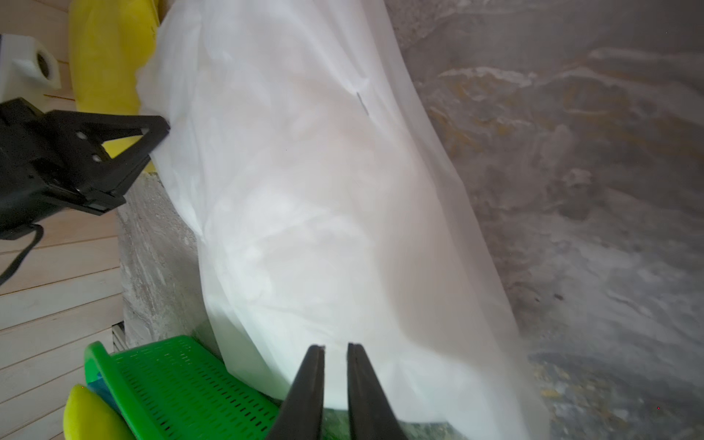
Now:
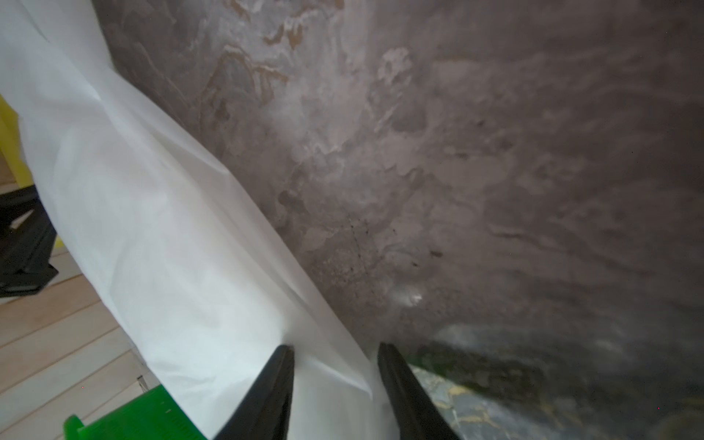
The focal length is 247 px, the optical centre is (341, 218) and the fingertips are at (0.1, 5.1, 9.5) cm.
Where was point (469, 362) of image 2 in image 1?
[555, 374]
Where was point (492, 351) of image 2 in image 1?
[577, 369]
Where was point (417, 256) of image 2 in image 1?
[542, 295]
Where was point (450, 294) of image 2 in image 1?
[558, 326]
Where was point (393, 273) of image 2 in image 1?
[515, 301]
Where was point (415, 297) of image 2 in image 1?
[527, 321]
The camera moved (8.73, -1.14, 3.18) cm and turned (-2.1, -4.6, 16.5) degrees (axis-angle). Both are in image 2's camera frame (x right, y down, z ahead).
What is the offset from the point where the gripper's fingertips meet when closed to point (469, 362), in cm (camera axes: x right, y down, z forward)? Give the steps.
Same point in image 1: (555, 374)
Lens distortion: small
With the camera's turn undone = (555, 374) rotated by (2.1, 4.6, -16.5) degrees = (626, 300)
Parallax in x = 626 - 469 = 157 px
Pixels from centre = 626 - 341 = 285 px
Depth = (focal length * move right - pixels from centre * move ahead) / parallax = (247 * 8.73 - 285 * 3.18) / 157 = (2156.31 - 906.3) / 157 = 1250.01 / 157 = 8.0 cm
Right of the camera: about 4.2 cm
Down from the camera: about 4.4 cm
Offset = (right, down, depth) - fingertips = (4.2, 4.4, 8.0) - (0.1, 5.1, 9.5) = (4.1, -0.7, -1.5) cm
Between the fingers? maybe
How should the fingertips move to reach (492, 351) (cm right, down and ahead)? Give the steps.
Same point in image 1: (577, 369)
Lens distortion: small
With the camera's turn undone = (577, 369) rotated by (2.1, 4.6, -16.5) degrees = (649, 289)
Parallax in x = 649 - 492 = 157 px
Pixels from centre = 649 - 341 = 308 px
Depth = (focal length * move right - pixels from centre * move ahead) / parallax = (247 * 8.73 - 308 * 3.18) / 157 = (2156.31 - 979.44) / 157 = 1176.87 / 157 = 7.5 cm
Right of the camera: about 4.6 cm
Down from the camera: about 3.8 cm
Offset = (right, down, depth) - fingertips = (4.6, 3.8, 7.5) - (0.1, 5.1, 9.5) = (4.5, -1.3, -2.0) cm
Between the fingers? no
